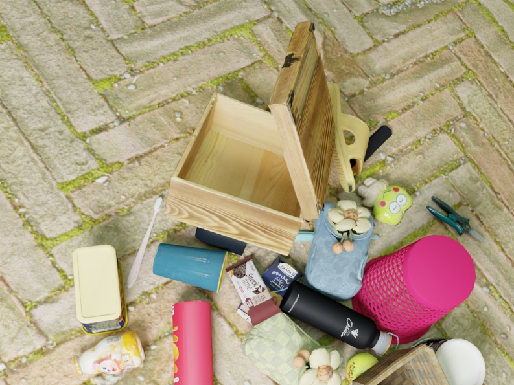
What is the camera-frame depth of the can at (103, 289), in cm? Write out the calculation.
Edges: (93, 246), (104, 332)
True span across the view ≈ 14.8 cm
Span in pixels = √((104 - 93)² + (332 - 246)²) = 87 px
Focal length ≈ 590 px
Depth = focal length × true span / span in pixels = 590 × 14.8 / 87 = 100.4 cm
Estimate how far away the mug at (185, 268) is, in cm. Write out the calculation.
Edges: (155, 255), (223, 274)
True span across the view ≈ 12.8 cm
Span in pixels = √((223 - 155)² + (274 - 255)²) = 71 px
Depth = focal length × true span / span in pixels = 590 × 12.8 / 71 = 106.4 cm
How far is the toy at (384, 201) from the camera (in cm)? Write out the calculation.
Edges: (358, 186), (402, 217)
True span across the view ≈ 11.3 cm
Span in pixels = √((402 - 358)² + (217 - 186)²) = 54 px
Depth = focal length × true span / span in pixels = 590 × 11.3 / 54 = 123.5 cm
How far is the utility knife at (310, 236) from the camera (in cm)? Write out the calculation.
Edges: (296, 237), (379, 237)
True span across the view ≈ 16.9 cm
Span in pixels = 379 - 296 = 83 px
Depth = focal length × true span / span in pixels = 590 × 16.9 / 83 = 120.1 cm
